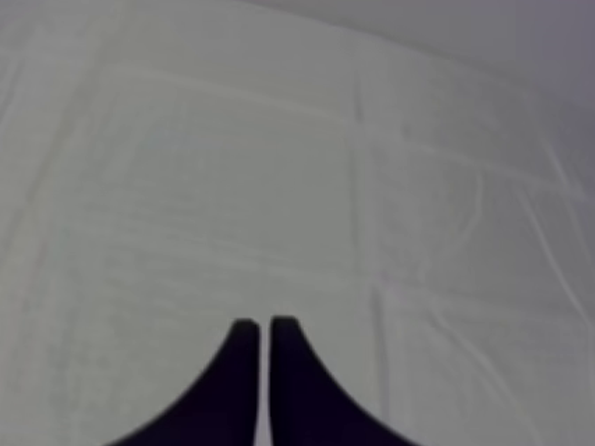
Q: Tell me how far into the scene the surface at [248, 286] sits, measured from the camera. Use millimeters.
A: Close to 330 mm.
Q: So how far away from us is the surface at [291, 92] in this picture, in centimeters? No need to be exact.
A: 49 cm or so.
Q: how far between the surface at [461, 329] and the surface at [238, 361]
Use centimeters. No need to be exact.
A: Roughly 29 cm.
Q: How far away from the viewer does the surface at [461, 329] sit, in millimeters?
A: Its depth is about 350 mm.
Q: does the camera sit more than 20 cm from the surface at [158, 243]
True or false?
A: true
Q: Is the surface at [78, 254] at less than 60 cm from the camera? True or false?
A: true
